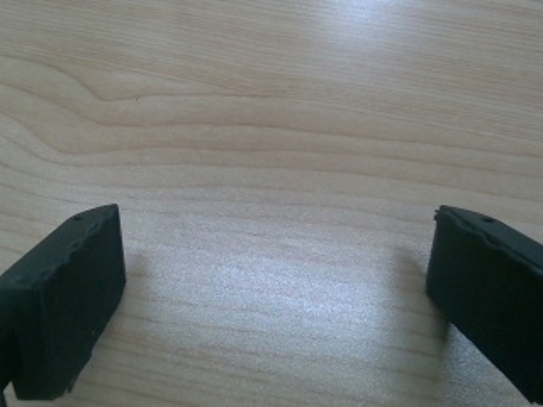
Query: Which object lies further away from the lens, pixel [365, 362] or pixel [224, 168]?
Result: pixel [224, 168]
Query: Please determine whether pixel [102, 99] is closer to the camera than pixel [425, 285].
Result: no
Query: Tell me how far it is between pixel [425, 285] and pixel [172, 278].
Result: around 71 mm
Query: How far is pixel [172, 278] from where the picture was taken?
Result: around 102 mm
